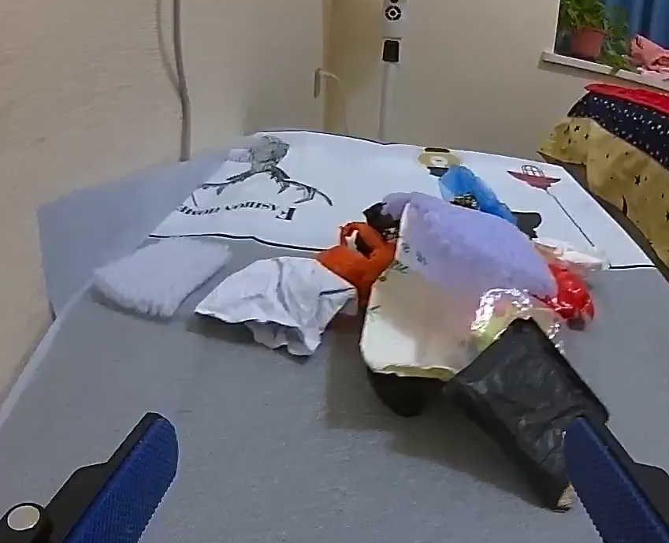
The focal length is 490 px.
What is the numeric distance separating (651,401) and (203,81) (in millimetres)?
520

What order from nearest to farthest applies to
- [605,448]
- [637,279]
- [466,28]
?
[605,448] → [637,279] → [466,28]

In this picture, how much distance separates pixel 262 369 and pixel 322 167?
37.0cm

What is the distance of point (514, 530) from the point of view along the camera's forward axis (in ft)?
0.588

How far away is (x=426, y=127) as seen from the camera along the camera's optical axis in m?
1.639

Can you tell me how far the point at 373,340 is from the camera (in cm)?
24.9

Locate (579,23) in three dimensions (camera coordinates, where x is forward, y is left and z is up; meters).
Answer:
(1.553, -0.943, 0.989)

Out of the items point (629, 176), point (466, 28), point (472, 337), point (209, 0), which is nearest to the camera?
point (472, 337)

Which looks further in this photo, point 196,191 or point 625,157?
point 625,157

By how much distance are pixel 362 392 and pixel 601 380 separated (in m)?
0.150

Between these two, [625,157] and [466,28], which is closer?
[625,157]

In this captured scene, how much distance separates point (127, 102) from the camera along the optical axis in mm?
349

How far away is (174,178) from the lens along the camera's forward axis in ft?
1.508

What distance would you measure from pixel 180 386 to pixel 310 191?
318mm

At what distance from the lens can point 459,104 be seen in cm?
159.0

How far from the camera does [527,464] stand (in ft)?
0.639

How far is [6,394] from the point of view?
231mm

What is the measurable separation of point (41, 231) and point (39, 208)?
0.014 metres

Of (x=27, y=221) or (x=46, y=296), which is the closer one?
(x=27, y=221)

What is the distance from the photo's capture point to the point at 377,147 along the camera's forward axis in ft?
2.138

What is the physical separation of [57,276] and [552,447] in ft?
1.005

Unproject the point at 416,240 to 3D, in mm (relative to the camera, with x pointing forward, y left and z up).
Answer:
(263, -45, 17)

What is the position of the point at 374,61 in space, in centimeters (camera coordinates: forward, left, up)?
(154.2, -12.8, 71.7)
